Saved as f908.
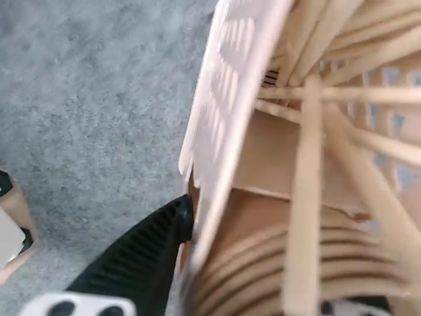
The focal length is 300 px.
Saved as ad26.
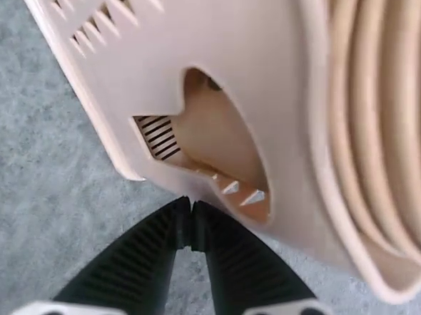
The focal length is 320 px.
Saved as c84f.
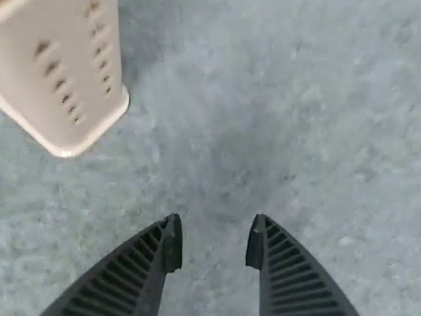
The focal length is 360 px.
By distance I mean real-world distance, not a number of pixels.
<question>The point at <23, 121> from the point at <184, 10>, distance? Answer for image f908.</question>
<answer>13.6 cm</answer>
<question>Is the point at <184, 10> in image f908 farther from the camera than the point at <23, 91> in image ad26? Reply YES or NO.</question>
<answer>YES</answer>
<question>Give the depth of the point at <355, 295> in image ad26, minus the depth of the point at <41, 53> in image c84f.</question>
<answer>20.7 cm</answer>
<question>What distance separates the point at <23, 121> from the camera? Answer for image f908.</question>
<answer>21.2 cm</answer>
